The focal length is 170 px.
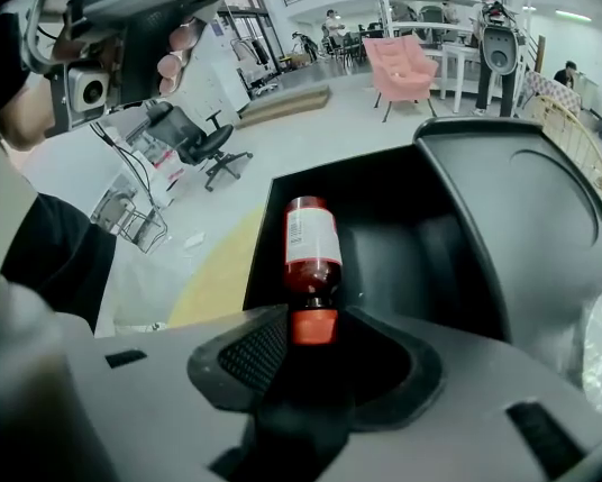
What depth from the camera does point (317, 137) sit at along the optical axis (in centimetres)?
165.5

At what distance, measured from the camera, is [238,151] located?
2138mm

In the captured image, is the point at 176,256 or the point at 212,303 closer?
the point at 212,303

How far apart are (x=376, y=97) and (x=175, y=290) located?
10.942 feet

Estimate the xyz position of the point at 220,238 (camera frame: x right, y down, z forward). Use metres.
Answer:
(-0.669, -0.010, 1.344)

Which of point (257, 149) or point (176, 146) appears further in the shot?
point (257, 149)

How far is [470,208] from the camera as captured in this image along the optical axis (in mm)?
66

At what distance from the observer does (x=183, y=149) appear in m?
1.272

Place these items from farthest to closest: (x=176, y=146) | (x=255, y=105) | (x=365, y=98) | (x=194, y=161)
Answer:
(x=255, y=105) > (x=365, y=98) > (x=194, y=161) > (x=176, y=146)

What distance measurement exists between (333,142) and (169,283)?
2066mm

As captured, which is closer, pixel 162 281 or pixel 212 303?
pixel 212 303

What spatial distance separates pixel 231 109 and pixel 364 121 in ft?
8.252

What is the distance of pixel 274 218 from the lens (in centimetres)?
14.5

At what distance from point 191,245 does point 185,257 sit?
0.125 meters

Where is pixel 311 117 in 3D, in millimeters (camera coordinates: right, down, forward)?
(128, -1727, 1986)

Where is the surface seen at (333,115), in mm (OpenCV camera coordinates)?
(407, -1661, 1839)

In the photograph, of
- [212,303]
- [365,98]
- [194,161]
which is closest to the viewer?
[212,303]

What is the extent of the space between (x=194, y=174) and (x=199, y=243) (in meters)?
1.518

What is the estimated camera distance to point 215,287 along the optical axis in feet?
0.634

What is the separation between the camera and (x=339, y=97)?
2116mm

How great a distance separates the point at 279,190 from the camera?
0.153 metres

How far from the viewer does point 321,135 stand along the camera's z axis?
5.422 feet

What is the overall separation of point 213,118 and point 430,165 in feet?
7.116
